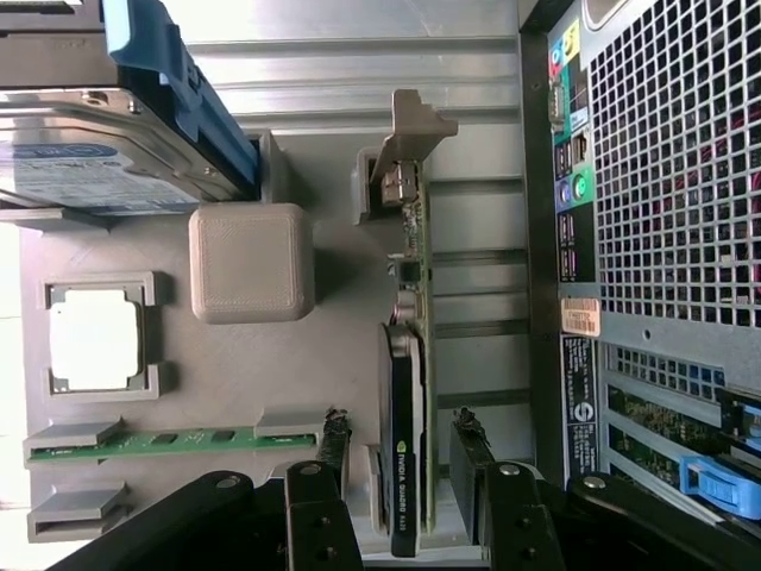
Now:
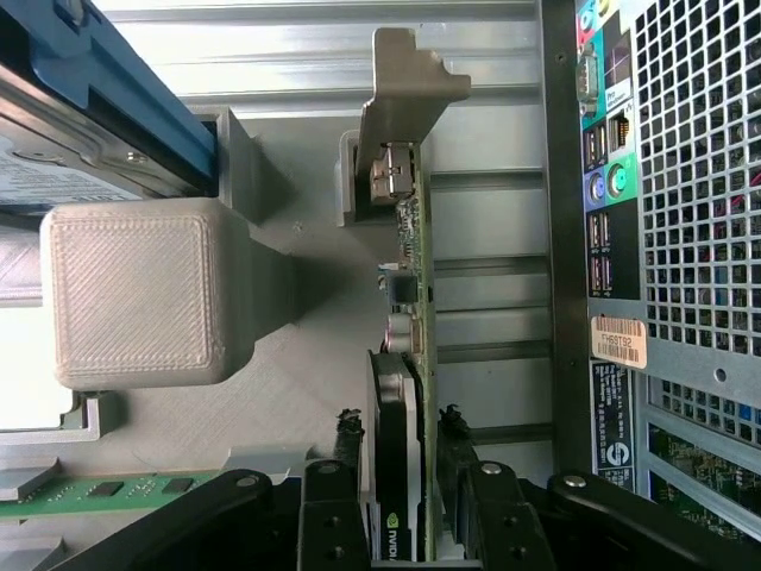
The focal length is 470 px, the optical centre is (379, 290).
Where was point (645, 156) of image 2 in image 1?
[597, 169]
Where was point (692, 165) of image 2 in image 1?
[629, 177]
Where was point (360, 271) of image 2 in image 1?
[372, 262]
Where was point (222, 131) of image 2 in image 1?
[264, 148]
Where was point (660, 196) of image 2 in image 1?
[608, 200]
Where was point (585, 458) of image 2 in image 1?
[557, 416]
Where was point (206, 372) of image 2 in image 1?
[291, 311]
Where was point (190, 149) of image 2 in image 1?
[243, 163]
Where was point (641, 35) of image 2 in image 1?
[594, 74]
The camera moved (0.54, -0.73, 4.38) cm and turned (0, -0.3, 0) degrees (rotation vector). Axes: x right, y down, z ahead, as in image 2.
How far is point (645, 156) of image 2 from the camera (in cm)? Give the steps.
Same point in image 1: (597, 169)
Lens distortion: small
Without the rotation = (597, 169) rotated by (0, 0.3, 0) degrees = (600, 169)
Parallax in x = 600 − 645 = -45 px
Pixels from centre = 600 − 379 = 221 px
Depth = (focal length × move right − pixels from centre × move ahead) ÷ parallax = (470 × 0.54 − 221 × 4.38) ÷ (-45) = (253.8 − 967.98) ÷ (-45) = -714.18 ÷ (-45) = 15.9 cm
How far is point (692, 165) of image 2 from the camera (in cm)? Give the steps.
Same point in image 1: (629, 177)
Lens distortion: small
Without the rotation = (629, 177) rotated by (0, 0.3, 0) degrees = (632, 177)
Parallax in x = 632 − 692 = -60 px
Pixels from centre = 632 − 379 = 253 px
Depth = (focal length × move right − pixels from centre × move ahead) ÷ parallax = (470 × 0.54 − 253 × 4.38) ÷ (-60) = (253.8 − 1108.14) ÷ (-60) = -854.34 ÷ (-60) = 14.2 cm
